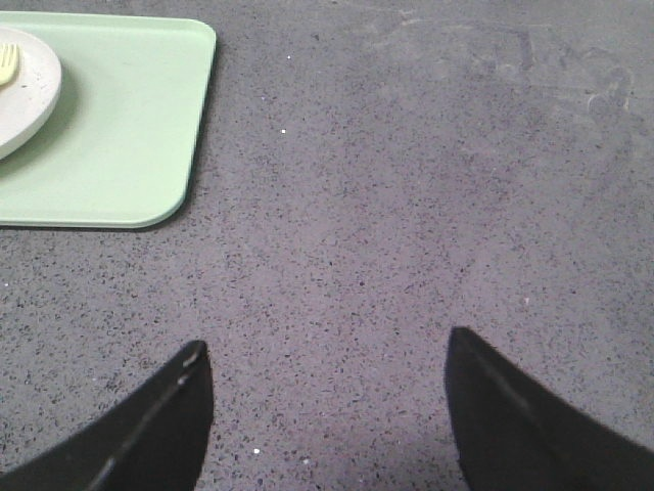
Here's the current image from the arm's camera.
- With x increasing rightward, is the step dx from the image centre to the tray at pixel (x=107, y=163) positive?
= no
- If the plate at pixel (x=28, y=99) were pushed directly toward the centre of the photo, which way would it move in the image, left or right?
= right
